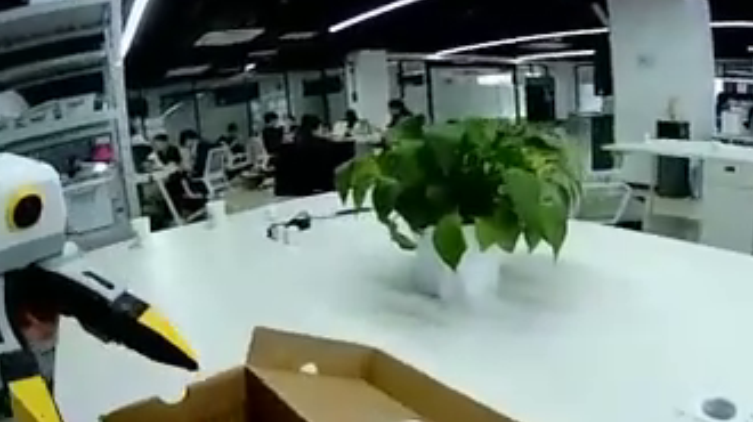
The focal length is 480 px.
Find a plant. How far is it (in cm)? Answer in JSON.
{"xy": [500, 179], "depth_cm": 66.1}
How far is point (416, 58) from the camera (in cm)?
583.4
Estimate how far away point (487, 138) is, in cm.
65.1
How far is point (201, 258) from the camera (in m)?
1.146
